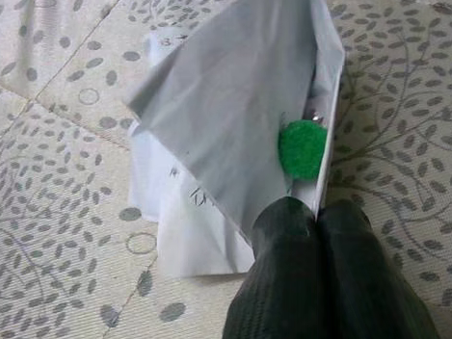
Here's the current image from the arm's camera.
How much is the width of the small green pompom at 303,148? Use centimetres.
1.5 centimetres wide.
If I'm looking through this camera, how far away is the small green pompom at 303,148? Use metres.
I'd say 0.127 metres.
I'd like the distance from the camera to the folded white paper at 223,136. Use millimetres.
Approximately 113 millimetres.
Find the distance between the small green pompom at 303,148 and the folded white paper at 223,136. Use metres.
~0.028 metres
